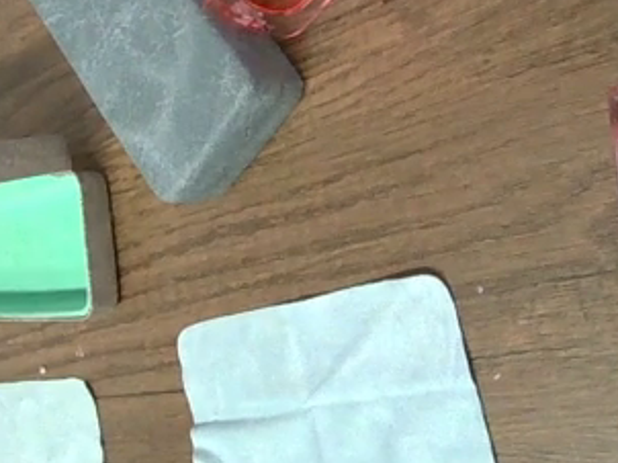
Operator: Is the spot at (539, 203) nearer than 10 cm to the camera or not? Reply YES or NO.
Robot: NO
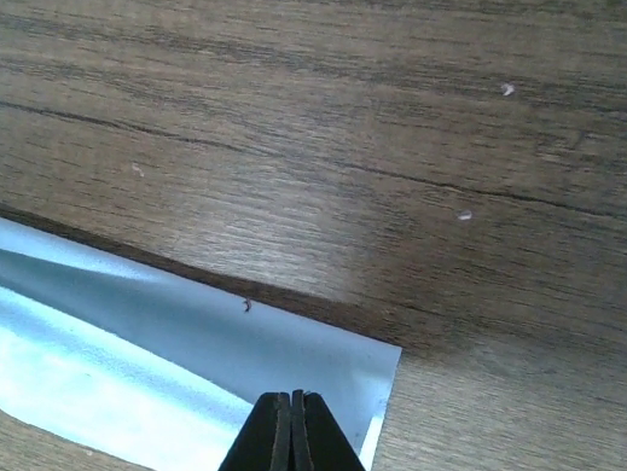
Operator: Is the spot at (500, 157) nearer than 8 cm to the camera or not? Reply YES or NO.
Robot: NO
